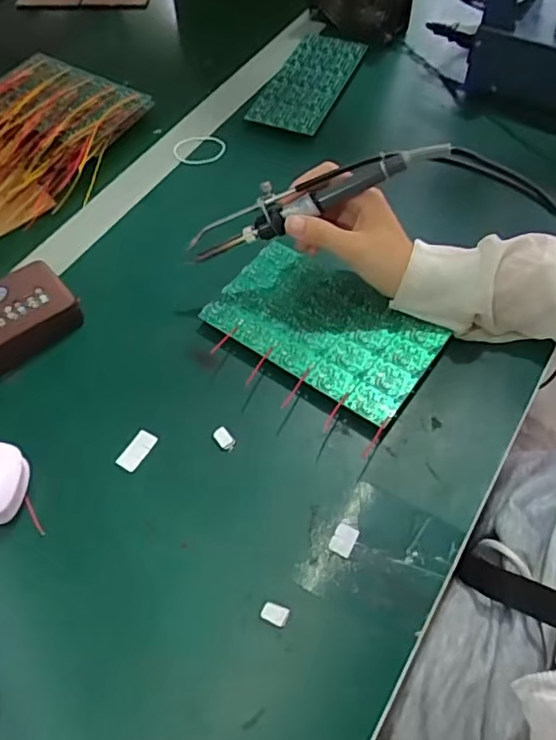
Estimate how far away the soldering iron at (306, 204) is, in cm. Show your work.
Opposite edges: (191, 242), (452, 145)
True size across the line of sight ≈ 20.6 cm
Size in pixels = √((452 - 191)² + (242 - 145)²) = 278 px
Focal length ≈ 590 px
Depth = focal length · true size / size in pixels = 590 · 20.6 / 278 = 43.7 cm
